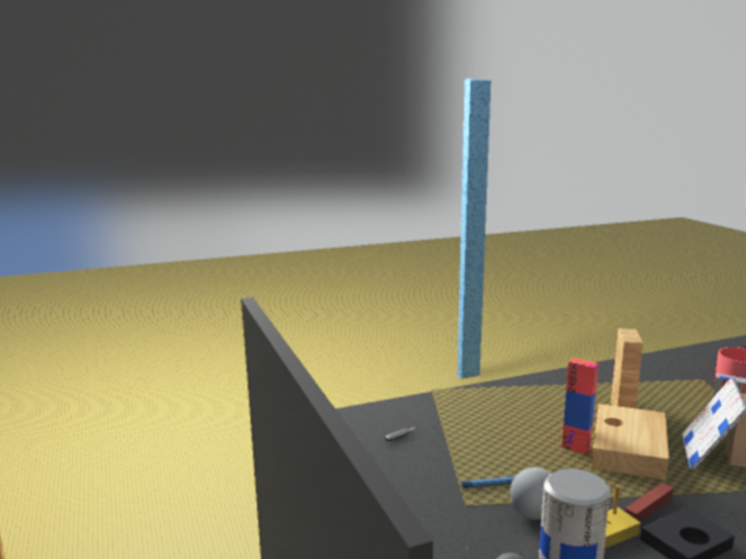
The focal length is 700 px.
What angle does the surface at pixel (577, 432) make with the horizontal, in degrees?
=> 90
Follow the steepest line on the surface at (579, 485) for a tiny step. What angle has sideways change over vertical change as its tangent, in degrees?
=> 90
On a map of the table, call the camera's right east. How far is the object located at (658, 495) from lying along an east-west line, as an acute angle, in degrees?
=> 38
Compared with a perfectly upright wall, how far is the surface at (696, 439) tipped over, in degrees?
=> 29
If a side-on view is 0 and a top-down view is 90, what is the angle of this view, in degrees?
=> 15
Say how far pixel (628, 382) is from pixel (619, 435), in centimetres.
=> 13.7
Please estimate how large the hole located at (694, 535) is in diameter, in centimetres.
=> 3.6
